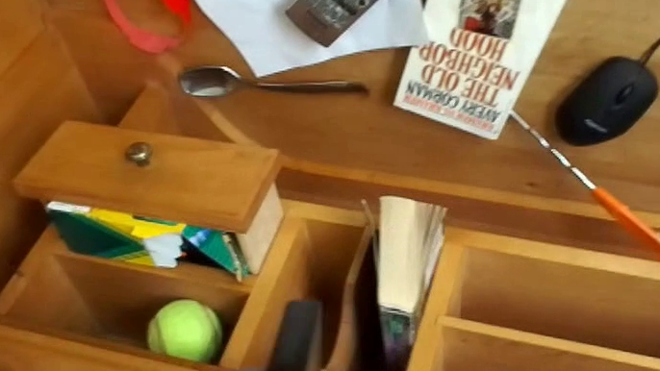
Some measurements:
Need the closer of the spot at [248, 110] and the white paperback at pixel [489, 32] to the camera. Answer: the white paperback at pixel [489, 32]
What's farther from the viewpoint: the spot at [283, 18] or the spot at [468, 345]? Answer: the spot at [283, 18]
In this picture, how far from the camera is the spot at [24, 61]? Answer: 74.6 cm
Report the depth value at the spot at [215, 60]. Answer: 75.4 cm
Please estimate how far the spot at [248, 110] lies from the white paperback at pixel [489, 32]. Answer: 29.8 cm
